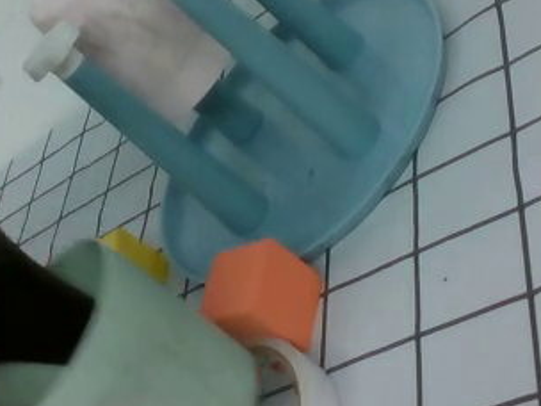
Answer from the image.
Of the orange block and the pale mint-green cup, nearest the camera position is the pale mint-green cup.
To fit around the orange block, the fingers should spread 4 cm.
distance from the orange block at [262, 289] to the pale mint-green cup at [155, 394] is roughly 7 cm
